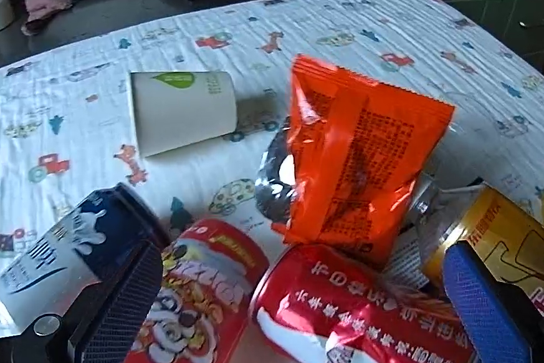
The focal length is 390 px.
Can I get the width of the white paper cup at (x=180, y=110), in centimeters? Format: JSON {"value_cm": 5.6}
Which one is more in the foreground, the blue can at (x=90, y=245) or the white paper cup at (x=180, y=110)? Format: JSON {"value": "blue can"}
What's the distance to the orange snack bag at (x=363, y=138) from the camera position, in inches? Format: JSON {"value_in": 7.1}
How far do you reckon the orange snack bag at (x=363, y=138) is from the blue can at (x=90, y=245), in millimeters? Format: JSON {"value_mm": 153}
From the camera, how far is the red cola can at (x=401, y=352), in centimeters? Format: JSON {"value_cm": 14.5}
